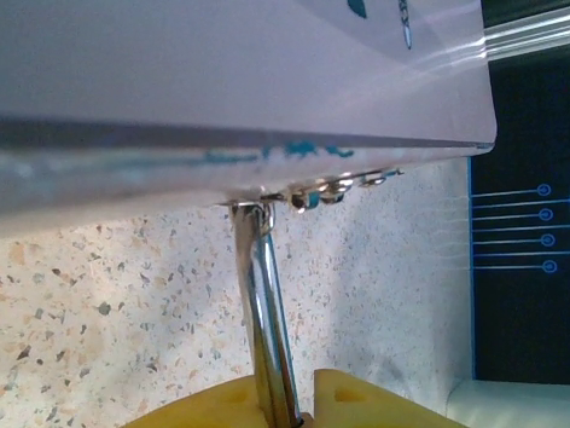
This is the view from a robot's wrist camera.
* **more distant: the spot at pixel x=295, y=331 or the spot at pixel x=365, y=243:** the spot at pixel x=365, y=243
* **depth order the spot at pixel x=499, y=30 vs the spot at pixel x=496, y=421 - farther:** the spot at pixel x=499, y=30
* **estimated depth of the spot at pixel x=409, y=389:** 34.5 cm
